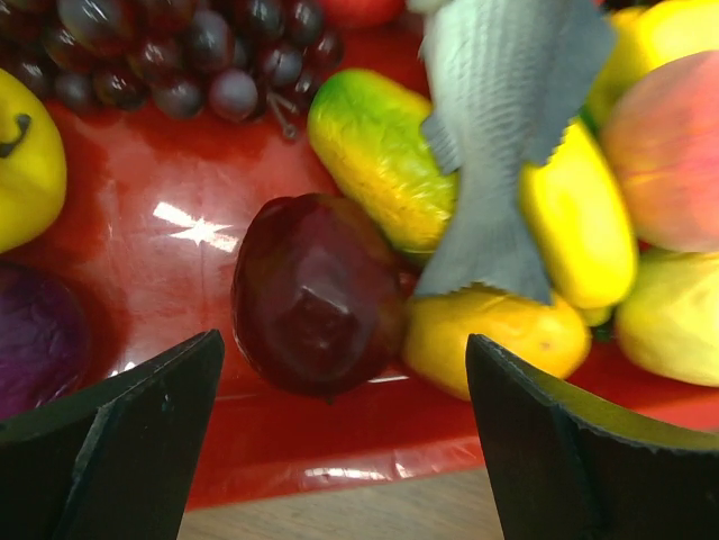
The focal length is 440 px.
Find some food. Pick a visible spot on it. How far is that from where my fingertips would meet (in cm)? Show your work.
Where the fingertips would meet: at (342, 346), depth ~ 14.8 cm
Food: at (318, 303), depth ~ 16.4 cm
Ahead = object depth - fingertip depth = 16.4 - 14.8 = 1.6 cm
Right of the fingertips ~ -1.0 cm
Down from the fingertips ~ -1.3 cm
Distance = sqrt(ahead**2 + right**2 + down**2) = sqrt(1.6**2 + (-1.0)**2 + (-1.3)**2) = 2.3 cm
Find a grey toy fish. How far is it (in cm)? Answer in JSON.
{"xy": [512, 66], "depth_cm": 17.3}
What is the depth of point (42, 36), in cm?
16.6
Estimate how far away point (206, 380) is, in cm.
13.4
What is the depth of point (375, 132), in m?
0.189
